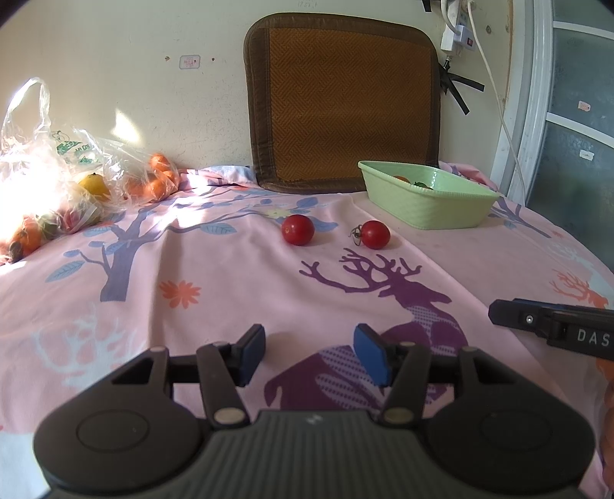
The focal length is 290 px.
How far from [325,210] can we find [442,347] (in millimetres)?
221

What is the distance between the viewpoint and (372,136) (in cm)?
48.0

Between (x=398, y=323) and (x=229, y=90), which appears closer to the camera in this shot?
(x=398, y=323)

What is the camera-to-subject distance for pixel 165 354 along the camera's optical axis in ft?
0.277

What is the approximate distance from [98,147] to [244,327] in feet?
1.054

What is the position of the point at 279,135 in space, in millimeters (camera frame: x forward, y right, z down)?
(441, -57, -214)

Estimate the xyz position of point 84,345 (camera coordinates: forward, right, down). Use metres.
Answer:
(0.132, -0.145, 0.051)

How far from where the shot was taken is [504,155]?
59.2cm

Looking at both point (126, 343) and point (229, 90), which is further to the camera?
point (229, 90)

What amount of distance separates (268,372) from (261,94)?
41.8 cm

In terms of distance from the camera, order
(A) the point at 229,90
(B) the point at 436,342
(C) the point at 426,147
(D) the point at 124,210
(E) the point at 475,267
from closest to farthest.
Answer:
(B) the point at 436,342 → (E) the point at 475,267 → (D) the point at 124,210 → (A) the point at 229,90 → (C) the point at 426,147

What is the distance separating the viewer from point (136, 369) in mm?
75

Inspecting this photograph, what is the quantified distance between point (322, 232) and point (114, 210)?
268mm

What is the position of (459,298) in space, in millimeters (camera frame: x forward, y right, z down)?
(211, 118, 28)

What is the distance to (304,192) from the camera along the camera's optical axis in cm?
41.9

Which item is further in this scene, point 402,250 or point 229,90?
point 229,90

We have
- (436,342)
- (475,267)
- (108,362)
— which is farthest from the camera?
(475,267)

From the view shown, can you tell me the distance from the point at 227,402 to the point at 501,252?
342 mm

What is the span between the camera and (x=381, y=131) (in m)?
0.479

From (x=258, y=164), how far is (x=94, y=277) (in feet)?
1.092

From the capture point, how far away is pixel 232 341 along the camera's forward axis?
0.159m

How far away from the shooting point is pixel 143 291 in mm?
177

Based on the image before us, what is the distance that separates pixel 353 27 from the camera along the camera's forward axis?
36.0cm
